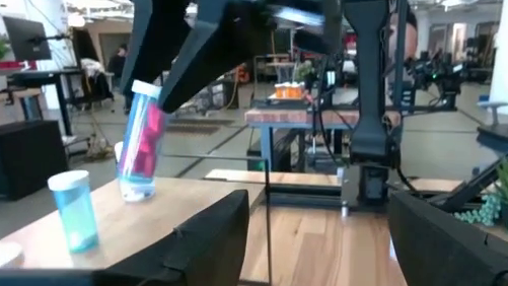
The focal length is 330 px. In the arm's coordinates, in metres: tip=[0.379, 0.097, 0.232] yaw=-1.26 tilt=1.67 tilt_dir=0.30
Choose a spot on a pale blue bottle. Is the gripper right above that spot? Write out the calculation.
Pale blue bottle: pixel (73, 208)
Where the gripper would land: below the picture
Gap right in the picture: about -0.191 m
Gap up in the picture: about 0.141 m
Picture right, in the arm's axes = (cos(yaw), sin(yaw)) = (cos(-1.26), sin(-1.26)) = (0.306, -0.952)
Picture up, in the arm's axes = (-sin(yaw), cos(yaw)) = (0.952, 0.306)
Move = gap right * picture right + gap up * picture up = -0.191 * (0.306, -0.952) + 0.141 * (0.952, 0.306) = (0.076, 0.225) m
Goal = tip + move = (0.379, 0.097) + (0.076, 0.225) = (0.455, 0.322) m
Length of the move = sqrt(0.076^2 + 0.225^2) = 0.237 m
Lined up (within 0.02 m)? 0.237 >= 0.02, so no
